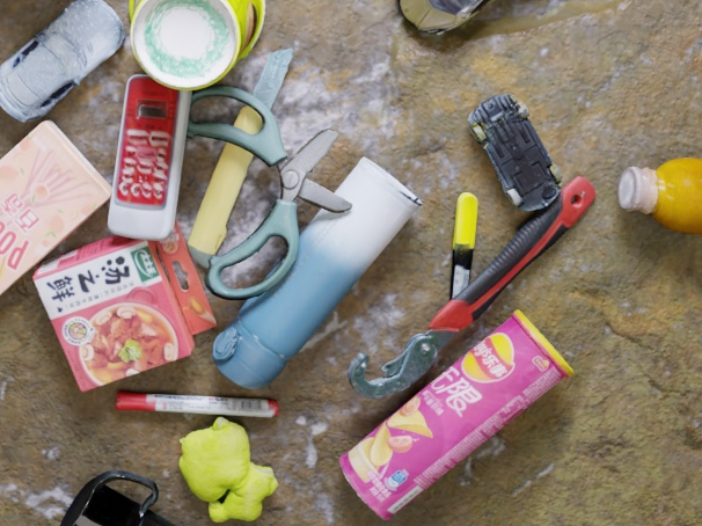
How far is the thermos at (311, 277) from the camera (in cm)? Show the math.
Edges: (394, 176), (227, 378)
Physical size across the line of sight: about 22.3 cm
Size in the image = sqrt((394 - 227)^2 + (378 - 176)^2) = 262 px
Focal length: about 1060 px
Distance = focal length * physical size / size in the image = 1060 * 22.3 / 262 = 90.2 cm
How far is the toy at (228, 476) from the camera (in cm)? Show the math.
Edges: (192, 431), (253, 521)
Physical size across the line of sight: about 9.8 cm
Size in the image = sqrt((253 - 192)^2 + (521 - 431)^2) = 109 px
Distance = focal length * physical size / size in the image = 1060 * 9.8 / 109 = 95.3 cm
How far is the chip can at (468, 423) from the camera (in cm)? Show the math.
Edges: (358, 497), (548, 341)
Physical size across the line of sight: about 21.7 cm
Size in the image = sqrt((548 - 358)^2 + (497 - 341)^2) = 246 px
Distance = focal length * physical size / size in the image = 1060 * 21.7 / 246 = 93.5 cm
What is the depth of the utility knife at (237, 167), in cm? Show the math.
Edges: (277, 50), (196, 263)
Physical size across the line of sight: about 19.3 cm
Size in the image = sqrt((277 - 196)^2 + (263 - 50)^2) = 228 px
Distance = focal length * physical size / size in the image = 1060 * 19.3 / 228 = 89.7 cm
